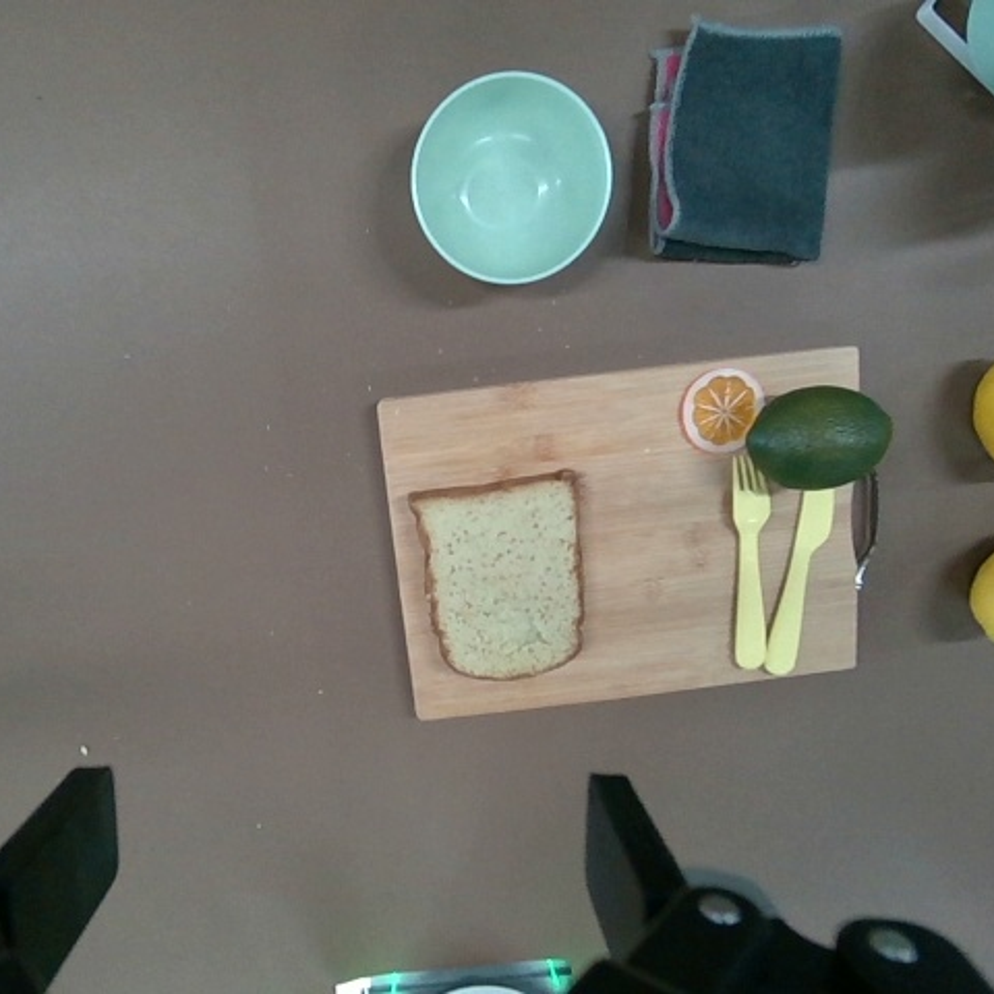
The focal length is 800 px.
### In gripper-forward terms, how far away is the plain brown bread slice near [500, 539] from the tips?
398 mm

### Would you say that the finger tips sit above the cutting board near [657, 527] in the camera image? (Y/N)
N

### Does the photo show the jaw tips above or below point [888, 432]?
below

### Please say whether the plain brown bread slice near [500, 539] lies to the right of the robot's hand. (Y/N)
Y

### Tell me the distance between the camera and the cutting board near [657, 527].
564 mm

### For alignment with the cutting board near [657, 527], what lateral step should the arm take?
right by 188 mm

